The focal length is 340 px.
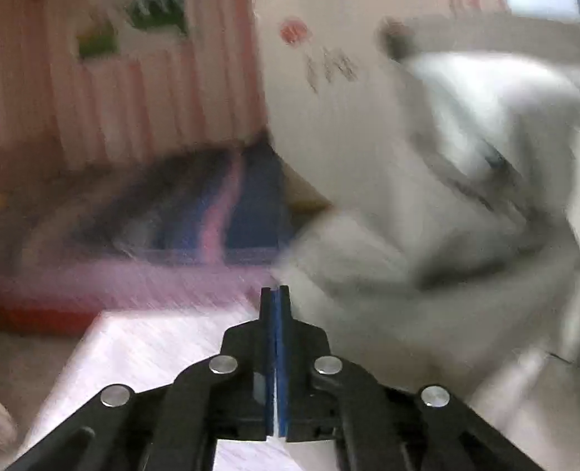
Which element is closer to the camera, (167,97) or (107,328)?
(107,328)

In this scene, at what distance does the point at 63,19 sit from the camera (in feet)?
7.70

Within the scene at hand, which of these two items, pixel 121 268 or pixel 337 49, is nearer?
pixel 121 268

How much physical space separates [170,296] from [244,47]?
236.1 centimetres

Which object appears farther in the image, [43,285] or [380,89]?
[380,89]

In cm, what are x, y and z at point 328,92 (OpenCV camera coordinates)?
(29.6, -106.0, 239.9)

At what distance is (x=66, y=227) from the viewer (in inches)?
57.57

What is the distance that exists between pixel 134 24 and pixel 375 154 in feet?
8.14

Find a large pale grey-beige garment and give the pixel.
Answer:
[521,213]

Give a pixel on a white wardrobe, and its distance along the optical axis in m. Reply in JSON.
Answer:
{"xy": [327, 23], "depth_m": 2.181}

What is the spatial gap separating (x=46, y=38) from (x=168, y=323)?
3648 millimetres

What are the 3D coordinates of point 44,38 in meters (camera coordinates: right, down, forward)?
(-2.493, -1.979, 2.388)

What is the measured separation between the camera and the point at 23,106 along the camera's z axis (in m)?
2.39

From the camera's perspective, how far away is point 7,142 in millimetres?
2193

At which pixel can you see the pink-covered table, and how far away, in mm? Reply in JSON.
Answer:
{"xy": [172, 357], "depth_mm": 407}

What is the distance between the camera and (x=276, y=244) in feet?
4.15

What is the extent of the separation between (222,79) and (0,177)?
2.15 m

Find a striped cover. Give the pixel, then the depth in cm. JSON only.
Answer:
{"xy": [182, 213], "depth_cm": 146.7}

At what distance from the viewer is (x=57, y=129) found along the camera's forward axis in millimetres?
2835

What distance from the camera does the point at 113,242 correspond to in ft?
4.21

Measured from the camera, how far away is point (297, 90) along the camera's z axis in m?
2.38
